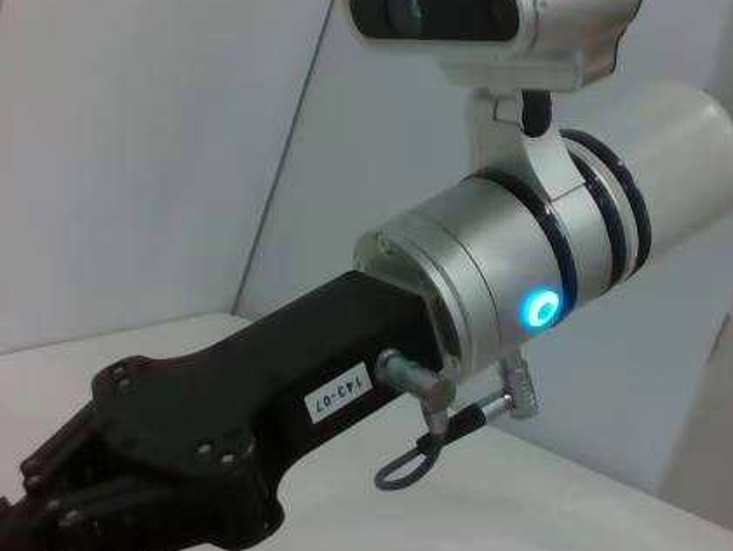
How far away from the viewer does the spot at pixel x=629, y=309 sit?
Maybe 86 cm.

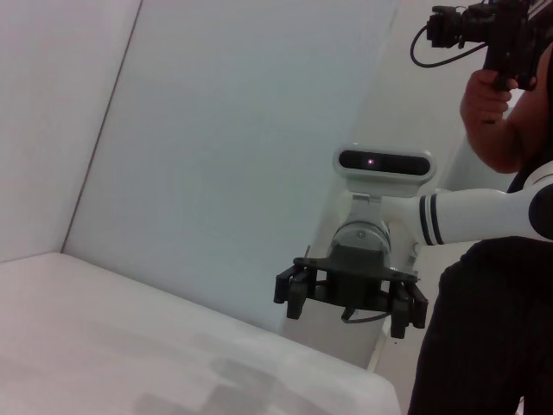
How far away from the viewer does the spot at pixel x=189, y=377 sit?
Maybe 60 cm.

